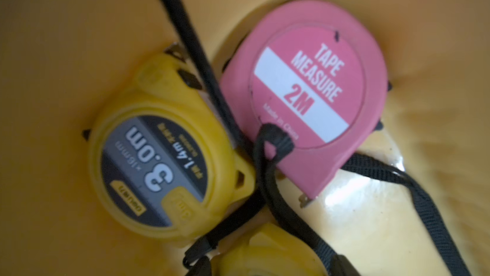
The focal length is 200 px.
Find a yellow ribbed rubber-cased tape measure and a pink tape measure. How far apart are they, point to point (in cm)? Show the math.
Yellow ribbed rubber-cased tape measure: pixel (169, 172), depth ~ 7.2 cm
Pink tape measure: pixel (304, 78), depth ~ 7.1 cm
Offset across the image ~ 5.8 cm
Depth offset = 7.2 - 7.1 = 0.1 cm
Total distance = sqrt(offset across the image**2 + depth offset**2) = sqrt(5.8**2 + 0.1**2) = 5.8 cm
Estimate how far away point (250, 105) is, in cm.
7.4
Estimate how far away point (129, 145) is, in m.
0.07
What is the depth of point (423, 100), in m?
0.08
